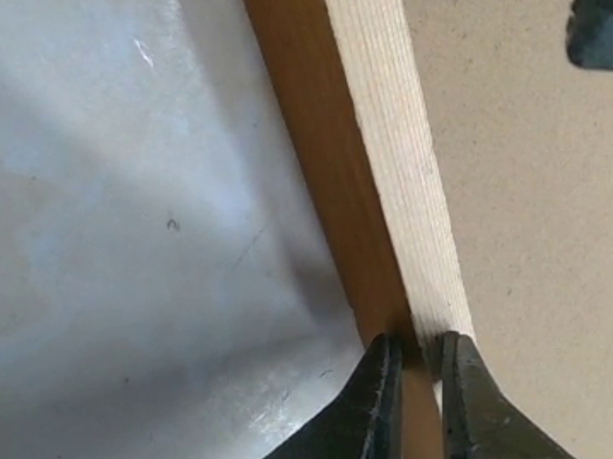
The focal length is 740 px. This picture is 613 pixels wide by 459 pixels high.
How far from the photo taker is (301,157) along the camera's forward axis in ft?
0.44

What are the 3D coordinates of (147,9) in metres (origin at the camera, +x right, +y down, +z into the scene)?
(-0.022, -0.031, 0.111)

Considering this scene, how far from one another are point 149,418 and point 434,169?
0.07 m

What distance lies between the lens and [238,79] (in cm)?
12.2

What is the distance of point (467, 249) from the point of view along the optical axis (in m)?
0.17

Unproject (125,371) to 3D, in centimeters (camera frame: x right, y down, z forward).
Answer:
(-2.9, 2.3, 12.5)

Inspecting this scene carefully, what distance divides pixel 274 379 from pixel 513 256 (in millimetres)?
70

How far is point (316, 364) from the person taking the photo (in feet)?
0.50

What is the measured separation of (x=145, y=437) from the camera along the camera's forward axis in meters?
0.13

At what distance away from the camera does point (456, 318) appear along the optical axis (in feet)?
0.48

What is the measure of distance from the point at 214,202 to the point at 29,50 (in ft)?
0.12

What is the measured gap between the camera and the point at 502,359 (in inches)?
7.46

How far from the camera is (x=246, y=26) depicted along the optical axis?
120 millimetres

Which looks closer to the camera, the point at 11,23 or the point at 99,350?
the point at 11,23

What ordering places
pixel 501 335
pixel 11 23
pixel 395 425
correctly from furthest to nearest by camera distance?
pixel 501 335 → pixel 395 425 → pixel 11 23

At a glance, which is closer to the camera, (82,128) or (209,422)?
(82,128)

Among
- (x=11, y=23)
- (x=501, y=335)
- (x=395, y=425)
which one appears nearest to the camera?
(x=11, y=23)

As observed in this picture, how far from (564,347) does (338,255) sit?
100 mm

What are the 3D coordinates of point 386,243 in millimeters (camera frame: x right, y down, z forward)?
(14, 2, 129)

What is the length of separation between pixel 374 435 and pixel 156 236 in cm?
4.9

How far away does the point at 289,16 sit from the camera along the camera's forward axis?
0.372 ft

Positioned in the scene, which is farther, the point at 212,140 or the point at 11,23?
the point at 212,140

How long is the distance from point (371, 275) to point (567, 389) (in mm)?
111
